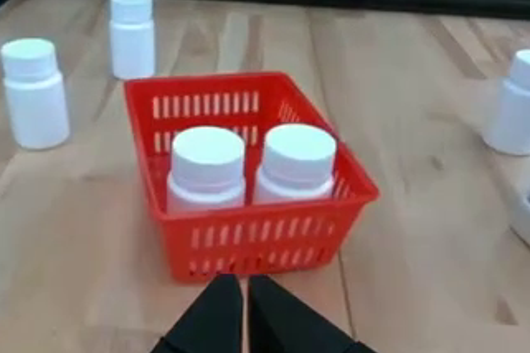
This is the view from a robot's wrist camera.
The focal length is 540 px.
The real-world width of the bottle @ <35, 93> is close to 38mm.
